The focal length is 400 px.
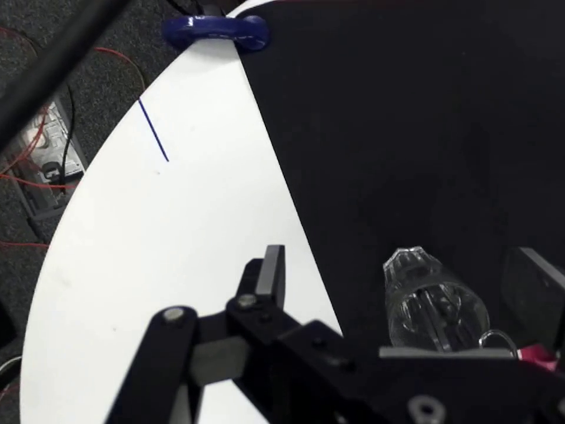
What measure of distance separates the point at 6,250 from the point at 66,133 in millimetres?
424

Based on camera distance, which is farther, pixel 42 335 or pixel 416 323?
pixel 42 335

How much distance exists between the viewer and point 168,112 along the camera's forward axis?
1.347 feet

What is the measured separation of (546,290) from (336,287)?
31.8 centimetres

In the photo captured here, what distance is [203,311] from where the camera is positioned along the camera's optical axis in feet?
1.480

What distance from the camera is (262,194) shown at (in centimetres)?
42.2

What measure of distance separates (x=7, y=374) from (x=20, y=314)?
19.9cm

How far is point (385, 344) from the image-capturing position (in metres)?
0.450

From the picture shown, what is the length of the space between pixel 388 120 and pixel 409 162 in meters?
0.049

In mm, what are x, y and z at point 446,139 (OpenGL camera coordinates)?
(168, 74, -402)

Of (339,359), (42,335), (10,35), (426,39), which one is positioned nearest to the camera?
(339,359)

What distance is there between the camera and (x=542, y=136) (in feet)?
1.302

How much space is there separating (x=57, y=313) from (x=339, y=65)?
39.8 centimetres

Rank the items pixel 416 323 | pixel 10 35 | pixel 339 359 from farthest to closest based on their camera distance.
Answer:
pixel 10 35 > pixel 416 323 > pixel 339 359

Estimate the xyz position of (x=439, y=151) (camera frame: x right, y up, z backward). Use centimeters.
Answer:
(16.3, 6.3, -40.4)

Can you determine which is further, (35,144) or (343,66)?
(35,144)

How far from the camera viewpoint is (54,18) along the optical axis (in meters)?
1.202

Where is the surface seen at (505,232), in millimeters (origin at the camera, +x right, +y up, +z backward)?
(241, -22, -418)

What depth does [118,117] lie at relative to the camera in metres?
1.284

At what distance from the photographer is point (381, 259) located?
43.0 cm

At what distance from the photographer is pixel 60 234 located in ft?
1.445

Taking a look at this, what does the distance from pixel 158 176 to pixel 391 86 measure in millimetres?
253

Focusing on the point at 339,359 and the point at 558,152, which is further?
the point at 558,152
